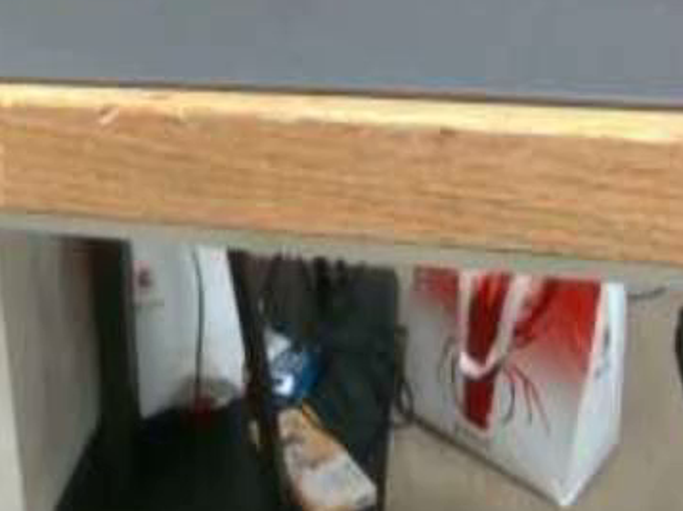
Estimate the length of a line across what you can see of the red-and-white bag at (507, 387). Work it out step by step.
Real span: about 31.1 cm
Edges: (404, 378), (621, 397)
Span in pixels = sqrt((621 - 404)^2 + (397 - 378)^2) = 218 px
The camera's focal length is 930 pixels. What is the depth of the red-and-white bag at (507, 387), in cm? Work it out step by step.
Distance = focal length * real span / span in pixels = 930 * 31.1 / 218 = 132.7 cm
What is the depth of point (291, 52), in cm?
22.9
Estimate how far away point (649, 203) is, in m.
0.19
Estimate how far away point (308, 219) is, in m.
0.21
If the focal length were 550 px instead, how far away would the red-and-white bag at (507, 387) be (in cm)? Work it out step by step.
Distance = focal length * real span / span in pixels = 550 * 31.1 / 218 = 78.5 cm
